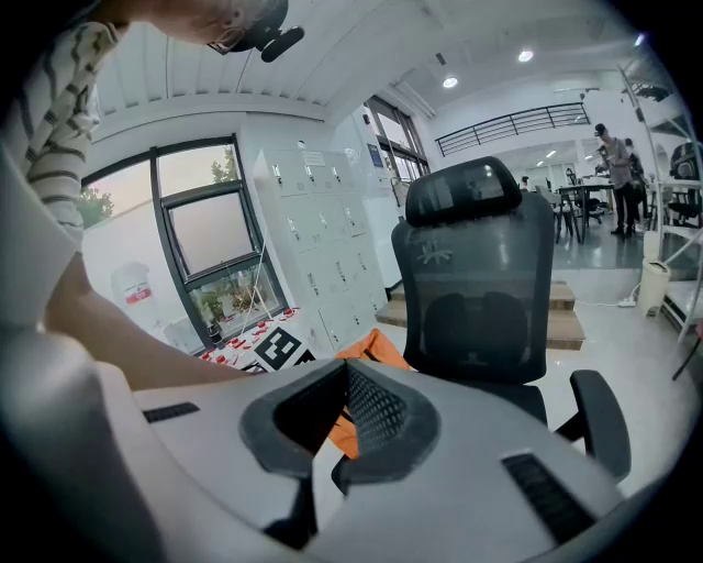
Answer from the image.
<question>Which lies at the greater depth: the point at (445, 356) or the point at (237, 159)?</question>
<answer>the point at (237, 159)</answer>
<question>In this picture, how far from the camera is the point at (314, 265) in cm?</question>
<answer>129 centimeters</answer>
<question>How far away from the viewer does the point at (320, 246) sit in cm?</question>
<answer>133 centimeters</answer>
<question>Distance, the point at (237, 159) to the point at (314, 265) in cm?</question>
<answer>153 centimeters</answer>
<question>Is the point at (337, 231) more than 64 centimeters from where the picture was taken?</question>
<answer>yep</answer>
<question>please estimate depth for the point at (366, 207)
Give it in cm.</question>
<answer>168 centimeters</answer>
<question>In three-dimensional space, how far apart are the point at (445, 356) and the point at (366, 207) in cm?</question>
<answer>157 centimeters</answer>
